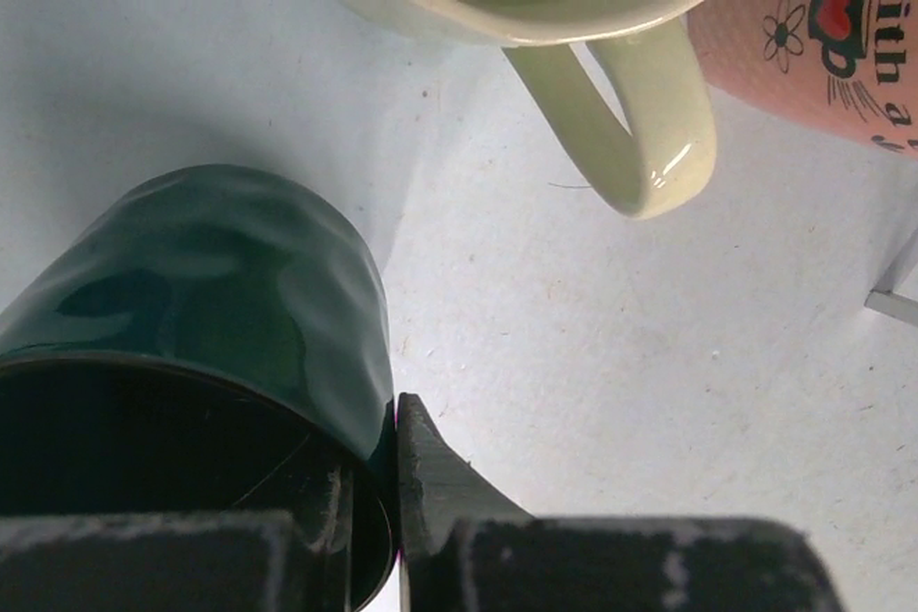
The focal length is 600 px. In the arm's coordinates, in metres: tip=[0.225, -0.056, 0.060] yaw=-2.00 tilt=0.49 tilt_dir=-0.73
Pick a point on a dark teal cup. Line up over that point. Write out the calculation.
Dark teal cup: at (189, 348)
Spot straight below the gripper: (361, 324)
Gap right in the picture ≈ -0.036 m
Gap up in the picture ≈ 0.040 m (measured parallel to the ground, though from here the point appears below the landing spot)
Picture right, in the arm's axes = (cos(yaw), sin(yaw)) = (cos(-2.00), sin(-2.00)) = (-0.416, -0.909)
Picture up, in the arm's axes = (-sin(yaw), cos(yaw)) = (0.909, -0.416)
Move = gap right × picture right + gap up × picture up = -0.036 × (-0.416, -0.909) + 0.040 × (0.909, -0.416) = (0.051, 0.016) m
Target = tip + move = (0.225, -0.056) + (0.051, 0.016) = (0.276, -0.040) m
Distance to move = √(0.051² + 0.016²) = 0.053 m
Lined up already (within 0.02 m)? 0.053 ≥ 0.02, so no
